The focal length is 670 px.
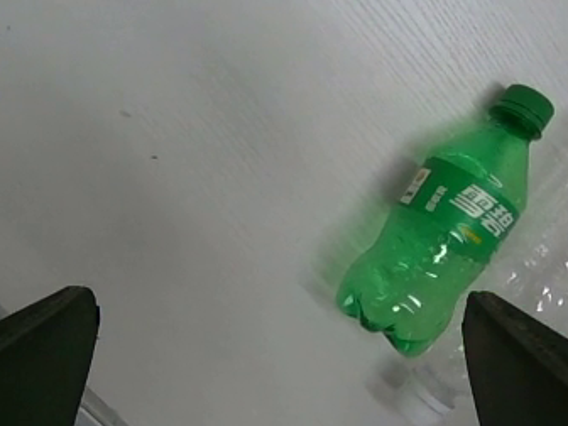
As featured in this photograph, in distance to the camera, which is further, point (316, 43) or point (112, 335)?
point (112, 335)

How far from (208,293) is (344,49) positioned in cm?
16.2

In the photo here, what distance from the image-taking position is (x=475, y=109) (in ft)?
1.26

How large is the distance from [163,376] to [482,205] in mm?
218

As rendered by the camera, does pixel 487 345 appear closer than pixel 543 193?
Yes

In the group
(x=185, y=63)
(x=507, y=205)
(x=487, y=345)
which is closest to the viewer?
(x=487, y=345)

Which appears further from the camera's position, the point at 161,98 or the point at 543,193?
the point at 543,193

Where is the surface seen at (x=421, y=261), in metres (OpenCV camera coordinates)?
(0.072, 0.025, 0.344)

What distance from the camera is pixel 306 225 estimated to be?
394 millimetres

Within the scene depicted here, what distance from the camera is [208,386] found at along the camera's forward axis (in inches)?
16.33

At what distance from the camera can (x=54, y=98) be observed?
0.37 metres

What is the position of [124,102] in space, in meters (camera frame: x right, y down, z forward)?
(-0.088, -0.061, 0.371)

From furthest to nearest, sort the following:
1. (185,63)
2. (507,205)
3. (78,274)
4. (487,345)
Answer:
(78,274), (185,63), (507,205), (487,345)

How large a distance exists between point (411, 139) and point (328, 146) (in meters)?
0.05

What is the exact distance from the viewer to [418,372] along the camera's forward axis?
38.9 centimetres

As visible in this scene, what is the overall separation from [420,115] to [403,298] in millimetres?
109

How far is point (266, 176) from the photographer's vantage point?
0.39 metres

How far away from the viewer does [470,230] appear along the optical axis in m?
0.34

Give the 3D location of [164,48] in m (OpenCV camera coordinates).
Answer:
(-0.065, -0.090, 0.366)

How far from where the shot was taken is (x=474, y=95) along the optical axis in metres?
0.38

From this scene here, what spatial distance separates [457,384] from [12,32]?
1.101 feet

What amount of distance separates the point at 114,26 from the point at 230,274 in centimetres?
15.4

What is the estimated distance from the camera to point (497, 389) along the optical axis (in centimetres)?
12.0
